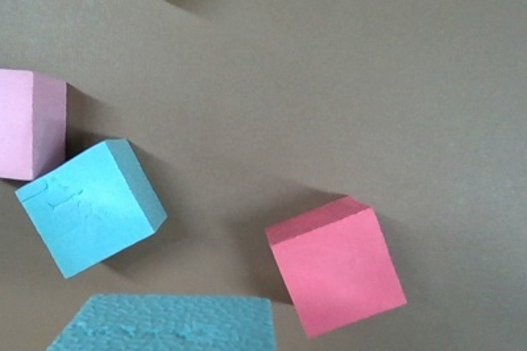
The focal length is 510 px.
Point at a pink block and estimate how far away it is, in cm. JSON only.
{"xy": [331, 251], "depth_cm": 28.2}
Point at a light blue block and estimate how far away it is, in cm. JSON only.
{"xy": [94, 206], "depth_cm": 29.0}
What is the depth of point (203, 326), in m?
0.14
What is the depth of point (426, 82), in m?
0.32
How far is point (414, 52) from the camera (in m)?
0.31
